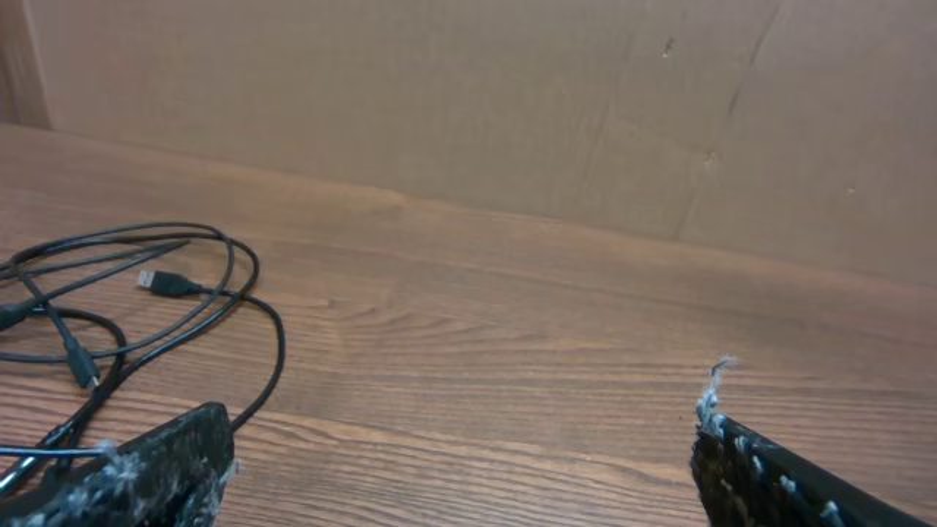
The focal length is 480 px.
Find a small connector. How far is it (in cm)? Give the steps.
Location: (167, 284)
Endpoints: (137, 280), (204, 289)
Size in pixels = √((204 − 137)² + (289 − 280)²) = 68 px
Actual size ≈ 5.0 cm
Distance = focal length × actual size ÷ size in pixels = 480 × 5.0 ÷ 68 = 35.3 cm
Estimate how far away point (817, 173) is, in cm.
59.8
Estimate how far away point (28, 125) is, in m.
0.59
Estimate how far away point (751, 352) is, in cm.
44.5
